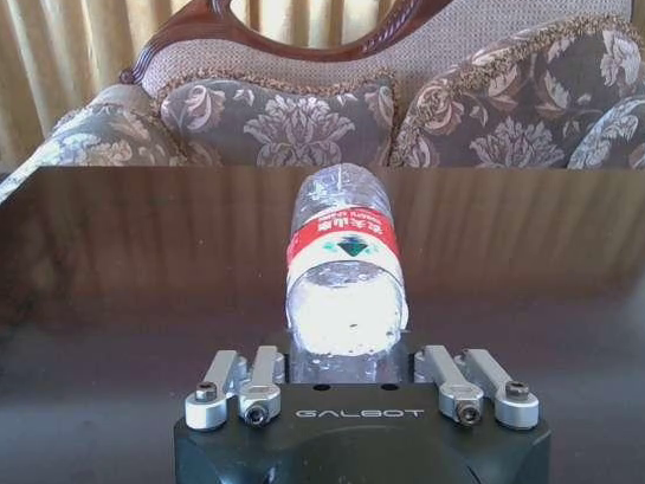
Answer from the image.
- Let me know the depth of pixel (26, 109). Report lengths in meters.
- 2.014 meters.
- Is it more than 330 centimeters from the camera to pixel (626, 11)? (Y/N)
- N.
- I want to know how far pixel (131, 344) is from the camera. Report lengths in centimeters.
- 25.3 centimeters.
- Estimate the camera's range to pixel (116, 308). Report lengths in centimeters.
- 27.7 centimeters.
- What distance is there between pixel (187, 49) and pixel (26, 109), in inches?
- 42.0 inches.
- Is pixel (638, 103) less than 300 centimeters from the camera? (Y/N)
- Y.
